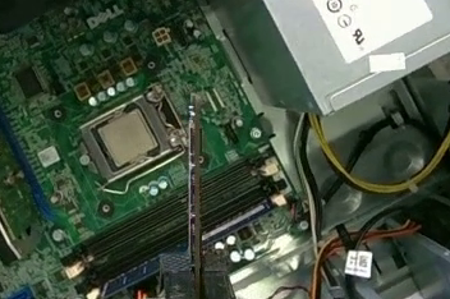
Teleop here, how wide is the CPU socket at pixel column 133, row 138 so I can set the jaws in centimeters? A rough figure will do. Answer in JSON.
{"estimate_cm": 7}
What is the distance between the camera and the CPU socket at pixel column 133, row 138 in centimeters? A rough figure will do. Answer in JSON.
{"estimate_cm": 35}
